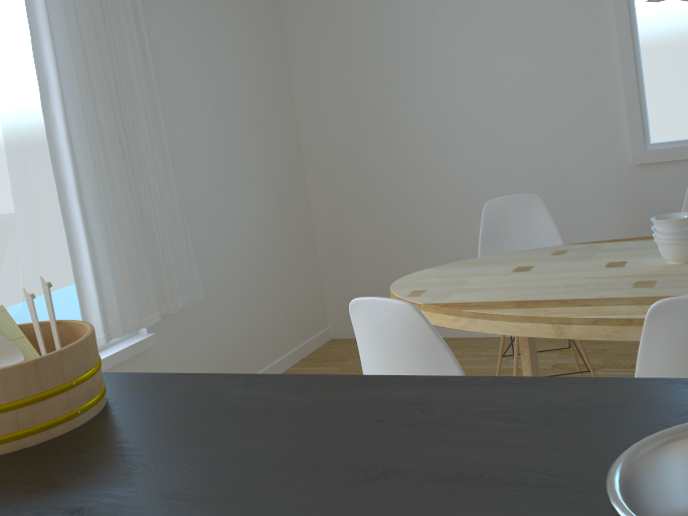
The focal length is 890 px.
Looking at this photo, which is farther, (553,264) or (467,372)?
(467,372)

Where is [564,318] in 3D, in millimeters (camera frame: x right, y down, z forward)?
(631, 170, 2608)

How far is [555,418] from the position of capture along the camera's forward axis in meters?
1.27

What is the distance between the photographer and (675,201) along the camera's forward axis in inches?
179

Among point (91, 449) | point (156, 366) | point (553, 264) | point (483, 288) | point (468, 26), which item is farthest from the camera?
point (468, 26)

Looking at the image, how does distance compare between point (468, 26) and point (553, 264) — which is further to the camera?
point (468, 26)

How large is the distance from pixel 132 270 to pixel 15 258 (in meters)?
0.49

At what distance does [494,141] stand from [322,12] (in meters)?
1.26

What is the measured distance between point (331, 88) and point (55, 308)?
2.28 meters

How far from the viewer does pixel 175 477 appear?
4.10 ft

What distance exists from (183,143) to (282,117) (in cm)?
101

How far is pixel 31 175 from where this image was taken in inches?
138

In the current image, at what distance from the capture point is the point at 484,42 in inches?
187

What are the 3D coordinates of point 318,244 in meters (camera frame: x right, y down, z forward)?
(-0.16, -0.08, 5.45)

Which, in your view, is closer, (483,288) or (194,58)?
(483,288)

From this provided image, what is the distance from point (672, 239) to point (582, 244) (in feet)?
1.99

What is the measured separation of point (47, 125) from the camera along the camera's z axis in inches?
135

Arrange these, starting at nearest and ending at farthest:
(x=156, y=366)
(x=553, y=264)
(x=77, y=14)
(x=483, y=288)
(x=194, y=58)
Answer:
1. (x=483, y=288)
2. (x=553, y=264)
3. (x=77, y=14)
4. (x=156, y=366)
5. (x=194, y=58)

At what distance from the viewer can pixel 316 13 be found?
5.12m

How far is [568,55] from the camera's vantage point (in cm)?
459

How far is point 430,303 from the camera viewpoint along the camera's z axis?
3.00 m

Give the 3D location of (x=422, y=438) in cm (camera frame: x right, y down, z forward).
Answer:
(11, 25, 127)

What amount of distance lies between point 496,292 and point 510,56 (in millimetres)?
2102
